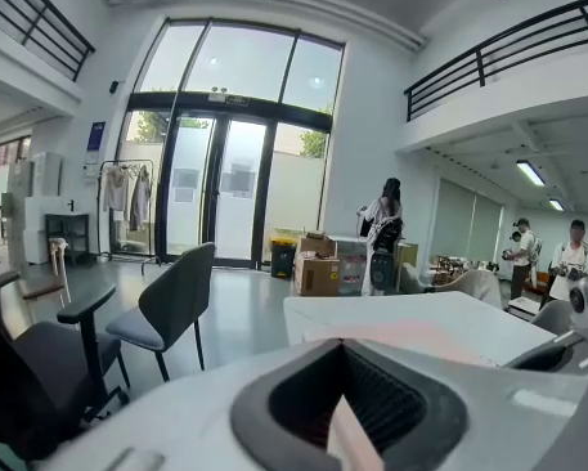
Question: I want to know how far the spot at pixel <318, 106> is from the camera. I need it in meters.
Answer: 2.910 m

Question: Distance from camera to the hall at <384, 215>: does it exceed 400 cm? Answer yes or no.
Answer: no

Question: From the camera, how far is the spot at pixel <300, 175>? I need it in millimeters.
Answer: 3041 mm

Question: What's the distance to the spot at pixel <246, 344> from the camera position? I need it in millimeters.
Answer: 1427 mm

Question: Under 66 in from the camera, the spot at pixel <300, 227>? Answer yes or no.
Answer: no

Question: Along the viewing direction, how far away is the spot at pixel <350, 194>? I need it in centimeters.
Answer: 290.5 cm

